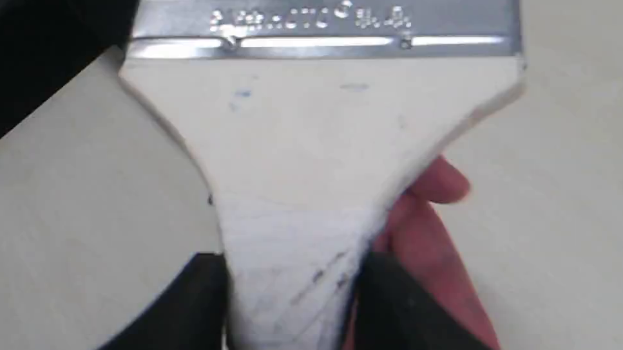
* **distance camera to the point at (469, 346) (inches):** 3.1
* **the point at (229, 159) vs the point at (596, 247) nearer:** point at (229, 159)
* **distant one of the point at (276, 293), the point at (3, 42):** point at (3, 42)
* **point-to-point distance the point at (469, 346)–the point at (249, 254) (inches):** 1.7
